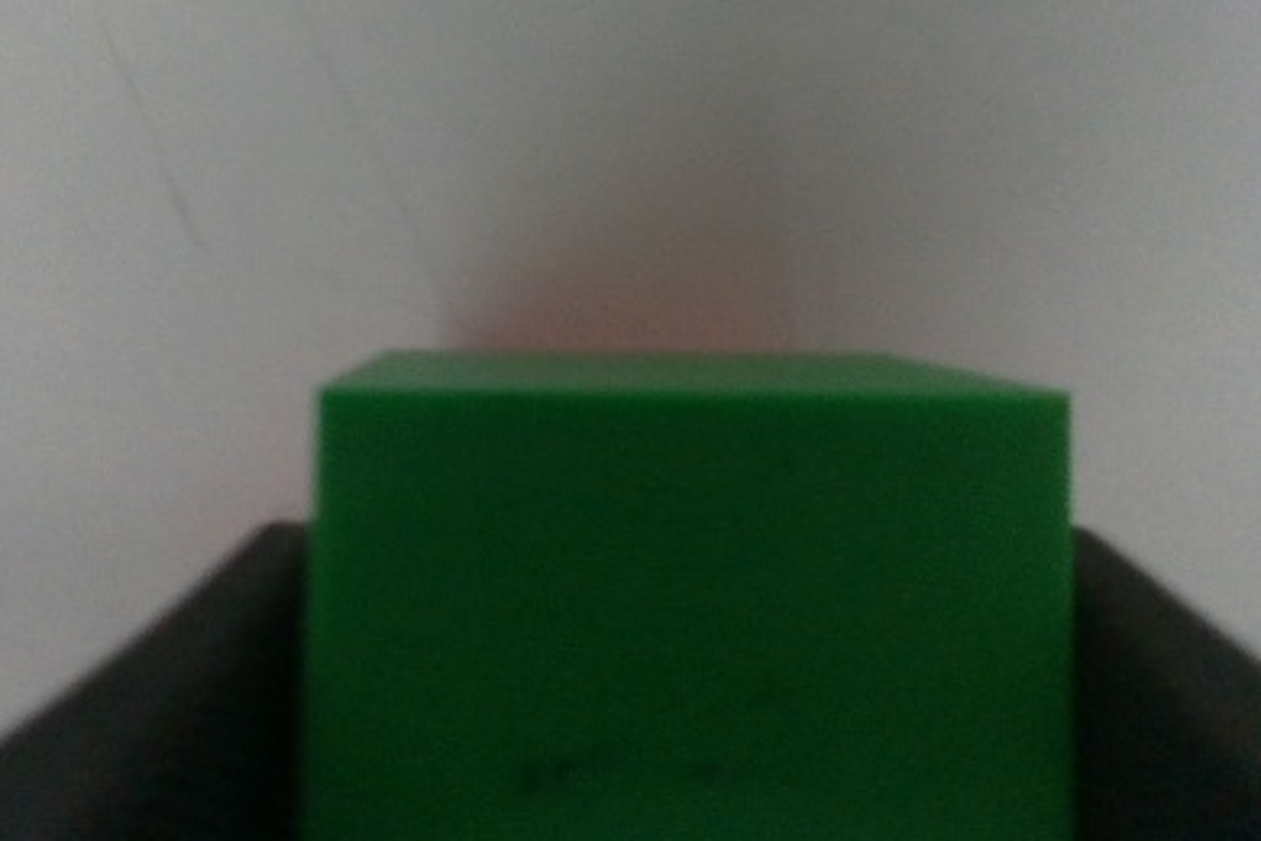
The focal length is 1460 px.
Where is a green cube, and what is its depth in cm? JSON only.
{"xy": [693, 567], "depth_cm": 9.2}
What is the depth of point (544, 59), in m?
0.185
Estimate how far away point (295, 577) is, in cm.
10.7
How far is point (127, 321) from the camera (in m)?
0.179
